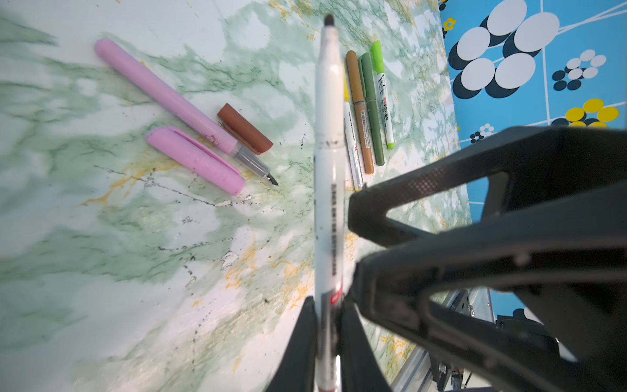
After rotating the picture half a turn, is the brown cap near (240, 128) on the right or left of the pink pen near (112, 53)?
Answer: Left
For someone standing across from the camera and looking straight back at it, is the pink cap near (170, 140) to the left or right of the white pen near (329, 150)?
Answer: Right
Which is nearer the right edge of the frame, the brown-ended pen near (351, 56) or the brown cap near (240, 128)?
Answer: The brown-ended pen
In the OpenGL convention, where the camera looks down the negative z axis, which object has the more negative z value, the brown-ended pen near (351, 56) or the brown cap near (240, 128)?
Answer: The brown-ended pen
If a robot mixed up left and right and fetched what it thought was the left one of the pink cap near (170, 140) and the brown-ended pen near (351, 56) in this image, which would it bring, the brown-ended pen near (351, 56) or the pink cap near (170, 140)?
Answer: The brown-ended pen
If a loop walks image rows from top to bottom, which of the pink pen near (112, 53) or the brown cap near (240, 128) does it hit last?
Answer: The brown cap
